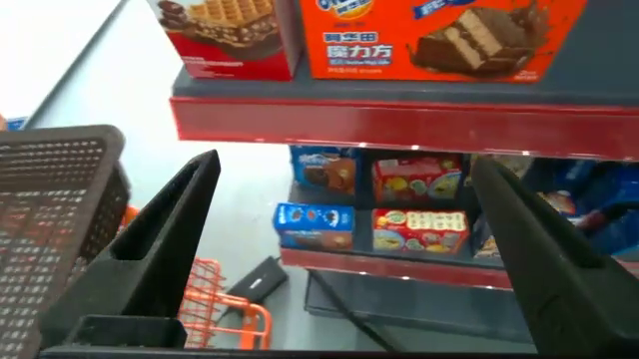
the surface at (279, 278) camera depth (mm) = 1051
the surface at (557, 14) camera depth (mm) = 196
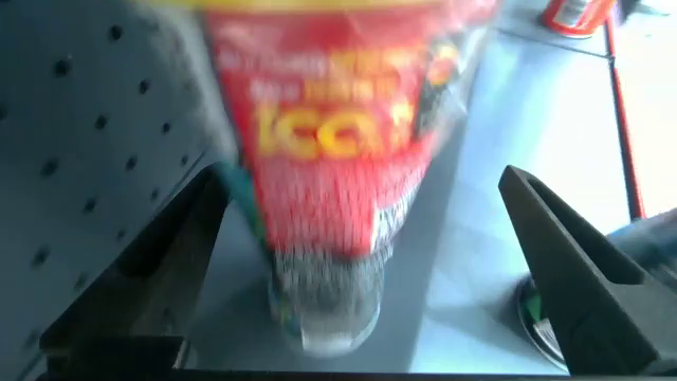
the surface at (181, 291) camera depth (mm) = 89
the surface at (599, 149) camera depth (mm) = 326
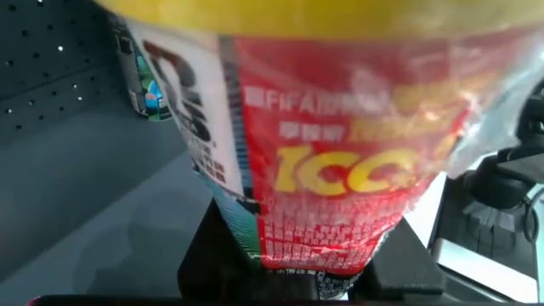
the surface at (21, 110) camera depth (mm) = 303
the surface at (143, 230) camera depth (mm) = 287
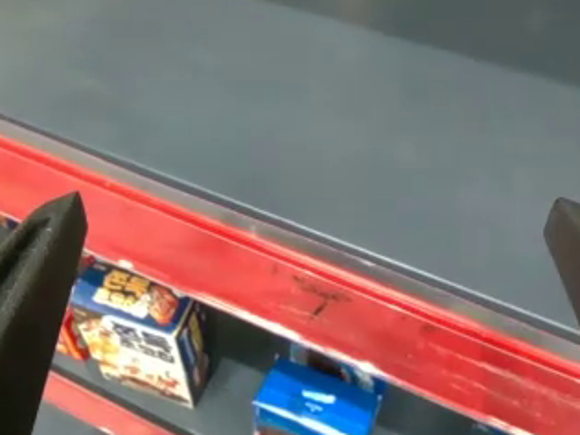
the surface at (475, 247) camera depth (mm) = 244
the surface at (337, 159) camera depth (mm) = 273
